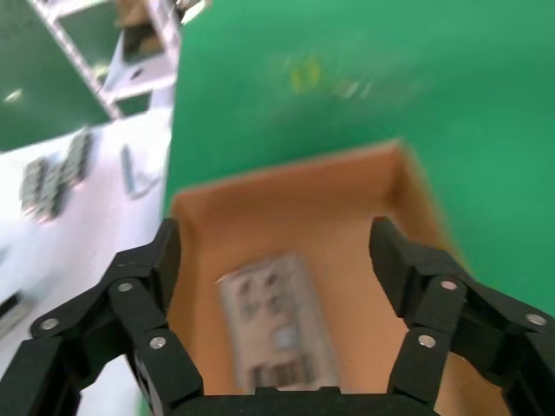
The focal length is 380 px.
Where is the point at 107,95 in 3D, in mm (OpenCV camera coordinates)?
(-631, -416, 1352)

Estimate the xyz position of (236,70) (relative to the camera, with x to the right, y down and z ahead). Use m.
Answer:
(-0.052, -0.171, 0.469)

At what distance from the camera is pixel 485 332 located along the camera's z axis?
4.25 inches

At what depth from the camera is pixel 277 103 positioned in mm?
415

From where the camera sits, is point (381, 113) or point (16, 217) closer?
point (381, 113)

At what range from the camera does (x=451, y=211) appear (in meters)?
0.297

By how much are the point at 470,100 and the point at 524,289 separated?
18.5 cm

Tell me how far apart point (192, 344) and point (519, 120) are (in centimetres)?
32.6

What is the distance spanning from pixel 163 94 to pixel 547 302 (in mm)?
1786

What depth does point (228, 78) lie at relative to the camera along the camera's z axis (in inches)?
18.20

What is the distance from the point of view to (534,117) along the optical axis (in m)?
0.333

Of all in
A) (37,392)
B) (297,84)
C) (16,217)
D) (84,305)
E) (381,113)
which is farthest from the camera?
(16,217)

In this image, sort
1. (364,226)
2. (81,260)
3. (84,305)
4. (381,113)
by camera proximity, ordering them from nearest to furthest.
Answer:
(84,305)
(364,226)
(381,113)
(81,260)

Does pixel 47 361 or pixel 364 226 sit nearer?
pixel 47 361

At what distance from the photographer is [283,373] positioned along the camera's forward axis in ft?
0.772

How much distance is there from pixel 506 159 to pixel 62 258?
525mm

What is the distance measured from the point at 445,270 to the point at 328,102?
305mm

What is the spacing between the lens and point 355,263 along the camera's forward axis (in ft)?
0.951

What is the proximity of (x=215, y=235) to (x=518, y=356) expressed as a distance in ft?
0.839

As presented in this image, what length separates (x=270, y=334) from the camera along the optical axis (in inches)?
9.92

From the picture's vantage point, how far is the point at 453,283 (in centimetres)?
11.6

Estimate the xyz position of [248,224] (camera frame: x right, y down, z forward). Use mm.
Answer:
(-26, 14, 327)
